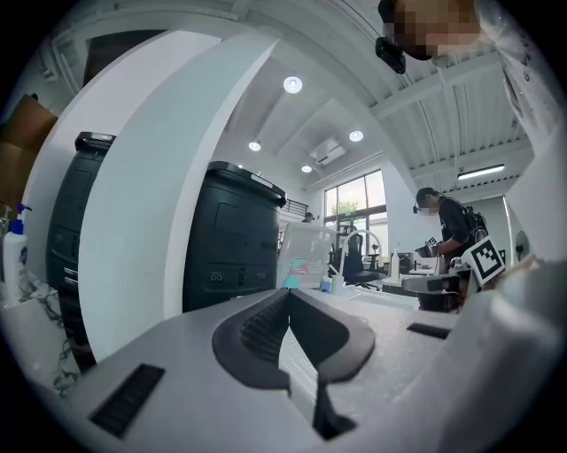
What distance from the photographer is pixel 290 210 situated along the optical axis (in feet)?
22.78

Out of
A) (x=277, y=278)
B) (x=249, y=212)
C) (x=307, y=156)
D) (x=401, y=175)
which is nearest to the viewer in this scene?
(x=249, y=212)

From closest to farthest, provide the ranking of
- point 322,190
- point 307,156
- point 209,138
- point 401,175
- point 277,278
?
point 209,138
point 277,278
point 401,175
point 307,156
point 322,190

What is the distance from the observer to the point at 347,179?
566.1 cm

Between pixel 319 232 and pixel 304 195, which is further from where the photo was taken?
pixel 304 195

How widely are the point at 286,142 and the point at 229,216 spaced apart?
19.230 feet

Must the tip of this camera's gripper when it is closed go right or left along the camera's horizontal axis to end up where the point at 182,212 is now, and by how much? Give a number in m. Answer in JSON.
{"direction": "left", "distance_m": 0.238}

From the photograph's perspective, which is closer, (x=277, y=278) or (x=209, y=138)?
(x=209, y=138)

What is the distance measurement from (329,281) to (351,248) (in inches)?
60.96

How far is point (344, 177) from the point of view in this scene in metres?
5.65

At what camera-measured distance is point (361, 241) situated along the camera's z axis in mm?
1910

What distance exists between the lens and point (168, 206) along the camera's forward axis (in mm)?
202

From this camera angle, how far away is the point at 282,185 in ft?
21.93

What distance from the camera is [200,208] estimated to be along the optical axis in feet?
1.60

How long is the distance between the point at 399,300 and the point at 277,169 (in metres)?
6.83

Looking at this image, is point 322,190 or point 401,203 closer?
point 401,203

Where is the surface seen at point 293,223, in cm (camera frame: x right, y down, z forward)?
(5.6, -1.4, 90.6)

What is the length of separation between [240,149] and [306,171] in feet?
10.79

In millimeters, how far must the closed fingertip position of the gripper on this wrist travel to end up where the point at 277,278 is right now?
835

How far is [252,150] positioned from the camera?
5.64 metres

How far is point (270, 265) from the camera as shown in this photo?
2.325 feet

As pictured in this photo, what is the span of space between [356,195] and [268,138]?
15.195 feet

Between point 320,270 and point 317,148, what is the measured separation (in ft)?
18.35

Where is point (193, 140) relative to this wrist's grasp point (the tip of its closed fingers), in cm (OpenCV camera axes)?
(-21.0, -24.2, 12.0)

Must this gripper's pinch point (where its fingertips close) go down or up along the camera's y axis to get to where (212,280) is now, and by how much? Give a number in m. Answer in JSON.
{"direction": "down", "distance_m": 0.167}

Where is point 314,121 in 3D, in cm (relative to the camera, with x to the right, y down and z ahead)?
(107.4, -380.2, 410.1)

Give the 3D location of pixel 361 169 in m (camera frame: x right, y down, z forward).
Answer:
(3.208, -2.364, 4.935)
